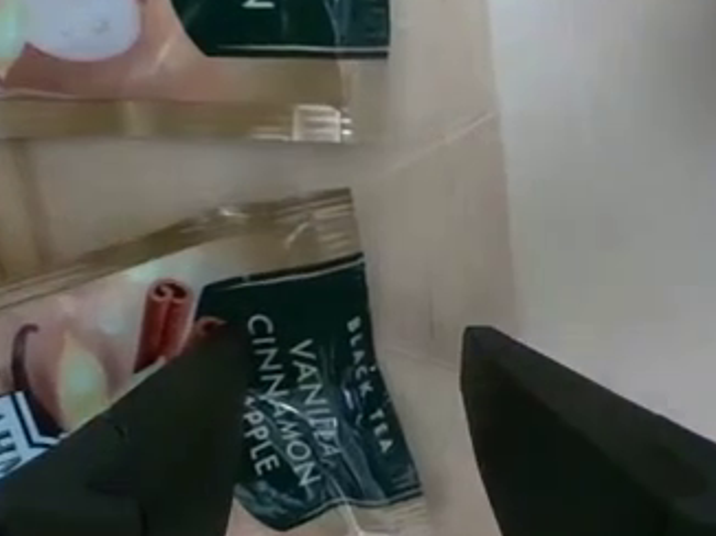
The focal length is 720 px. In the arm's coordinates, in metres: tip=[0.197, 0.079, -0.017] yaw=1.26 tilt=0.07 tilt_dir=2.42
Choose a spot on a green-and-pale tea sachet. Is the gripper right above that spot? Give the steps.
Green-and-pale tea sachet: pixel (312, 405)
Going straight down, the gripper lands at: (352, 348)
Gap right in the picture ~ -0.006 m
Gap up in the picture ~ -0.006 m
Picture right, in the arm's axes = (cos(yaw), sin(yaw)) = (cos(1.26), sin(1.26)) = (0.306, 0.952)
Picture up, in the arm's axes = (-sin(yaw), cos(yaw)) = (-0.952, 0.306)
Move = gap right * picture right + gap up * picture up = -0.006 * (0.306, 0.952) + (-0.006) * (-0.952, 0.306) = (0.004, -0.008) m
Goal = tip + move = (0.197, 0.079) + (0.004, -0.008) = (0.201, 0.071) m
Length of the move = sqrt(0.004**2 + (-0.008)**2) = 0.009 m
Lined up (within 0.02 m)? 0.009 < 0.02, so yes
